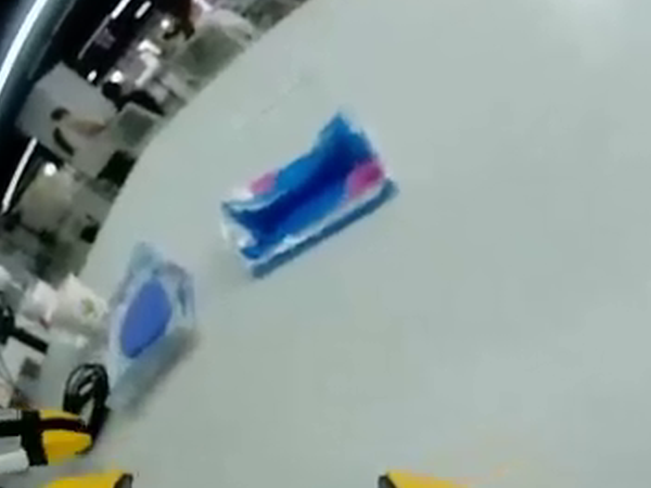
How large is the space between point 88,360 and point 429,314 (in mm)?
470

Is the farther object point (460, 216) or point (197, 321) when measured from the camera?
point (197, 321)

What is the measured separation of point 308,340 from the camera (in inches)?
8.62

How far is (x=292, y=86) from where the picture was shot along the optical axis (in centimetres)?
51.1

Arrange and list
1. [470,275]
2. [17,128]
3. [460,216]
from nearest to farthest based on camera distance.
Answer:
[470,275], [460,216], [17,128]

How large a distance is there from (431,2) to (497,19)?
139 mm

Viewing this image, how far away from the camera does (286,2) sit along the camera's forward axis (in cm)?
240.0

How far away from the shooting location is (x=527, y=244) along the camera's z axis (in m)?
0.167

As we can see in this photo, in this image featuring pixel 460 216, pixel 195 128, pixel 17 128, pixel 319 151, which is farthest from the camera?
pixel 17 128

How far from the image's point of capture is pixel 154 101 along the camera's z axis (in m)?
2.866

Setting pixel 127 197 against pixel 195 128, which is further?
pixel 127 197

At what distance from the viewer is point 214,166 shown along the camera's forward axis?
1.728 feet

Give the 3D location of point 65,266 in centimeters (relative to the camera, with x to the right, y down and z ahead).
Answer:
(-315.7, 20.6, 405.1)

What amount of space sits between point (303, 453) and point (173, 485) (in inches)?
4.32

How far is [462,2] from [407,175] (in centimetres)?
26.0

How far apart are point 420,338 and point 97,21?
17.346ft

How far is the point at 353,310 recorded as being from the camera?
21.2 centimetres

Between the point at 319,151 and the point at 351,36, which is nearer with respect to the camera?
the point at 319,151

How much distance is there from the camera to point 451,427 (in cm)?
13.9

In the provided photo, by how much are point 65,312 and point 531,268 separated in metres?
0.474

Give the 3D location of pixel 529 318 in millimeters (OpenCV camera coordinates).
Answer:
(86, 27, 146)

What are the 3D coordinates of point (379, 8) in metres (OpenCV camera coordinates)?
(0.094, -0.342, 0.496)

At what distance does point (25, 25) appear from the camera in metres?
2.672
